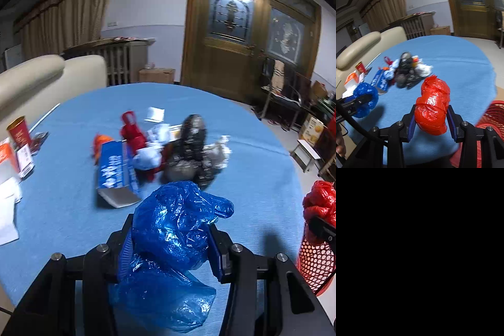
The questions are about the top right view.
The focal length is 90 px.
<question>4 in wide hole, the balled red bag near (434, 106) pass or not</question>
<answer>Yes.</answer>
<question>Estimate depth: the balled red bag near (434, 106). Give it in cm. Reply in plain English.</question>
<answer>The z-distance from the camera to the balled red bag near (434, 106) is 9.4 cm.</answer>
